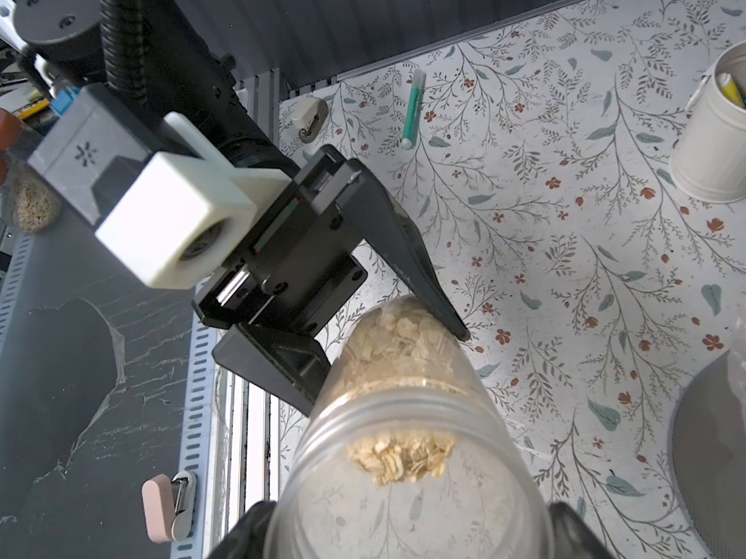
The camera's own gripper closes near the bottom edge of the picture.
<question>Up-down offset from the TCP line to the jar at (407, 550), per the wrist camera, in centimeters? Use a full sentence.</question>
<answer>Aligning the fingers with the jar at (407, 550), as seen in the wrist camera, takes a vertical move of 0.4 cm down.</answer>
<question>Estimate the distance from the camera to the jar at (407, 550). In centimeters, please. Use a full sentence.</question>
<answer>The z-distance from the camera to the jar at (407, 550) is 9.4 cm.</answer>
